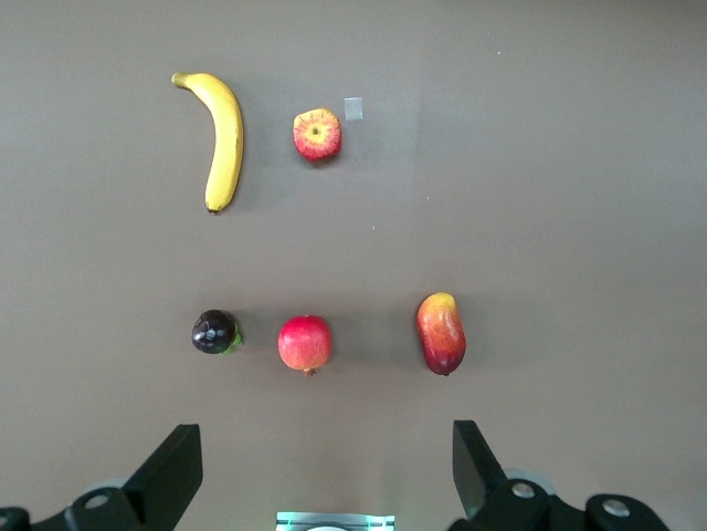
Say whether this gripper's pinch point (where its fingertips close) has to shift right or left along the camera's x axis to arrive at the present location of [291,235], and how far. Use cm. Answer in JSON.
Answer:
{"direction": "left", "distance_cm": 8.6}

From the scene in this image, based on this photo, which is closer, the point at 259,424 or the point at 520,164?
the point at 520,164

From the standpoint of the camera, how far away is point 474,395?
2.220 feet

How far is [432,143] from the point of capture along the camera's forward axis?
60.8 cm

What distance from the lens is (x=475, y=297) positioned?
0.648 m

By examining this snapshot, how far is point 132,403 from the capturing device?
666 millimetres

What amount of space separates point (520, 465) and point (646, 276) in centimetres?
36.1

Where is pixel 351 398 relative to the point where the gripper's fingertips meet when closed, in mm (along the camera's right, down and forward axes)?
(2, 139, 508)

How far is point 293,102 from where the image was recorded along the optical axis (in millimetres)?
594

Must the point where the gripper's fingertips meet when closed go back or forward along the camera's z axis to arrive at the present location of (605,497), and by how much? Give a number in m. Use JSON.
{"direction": "back", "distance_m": 0.057}

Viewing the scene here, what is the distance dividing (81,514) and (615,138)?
0.718 meters

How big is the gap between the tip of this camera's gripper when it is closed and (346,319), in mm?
485

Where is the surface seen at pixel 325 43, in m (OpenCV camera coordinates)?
(-0.043, -0.309, 0.581)

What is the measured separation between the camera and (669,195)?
62.8cm

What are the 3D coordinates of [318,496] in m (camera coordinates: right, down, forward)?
(-0.063, 0.372, 0.702)

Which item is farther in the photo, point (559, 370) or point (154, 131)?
point (559, 370)

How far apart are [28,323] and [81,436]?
19.5 centimetres

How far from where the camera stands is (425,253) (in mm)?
635

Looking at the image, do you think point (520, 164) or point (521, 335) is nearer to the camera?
point (520, 164)

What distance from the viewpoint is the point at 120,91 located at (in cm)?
58.5

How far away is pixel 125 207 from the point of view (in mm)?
613

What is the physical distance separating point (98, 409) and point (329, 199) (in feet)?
1.604

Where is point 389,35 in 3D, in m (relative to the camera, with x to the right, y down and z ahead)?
(0.044, -0.320, 0.581)

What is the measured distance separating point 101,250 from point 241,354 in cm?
25.5
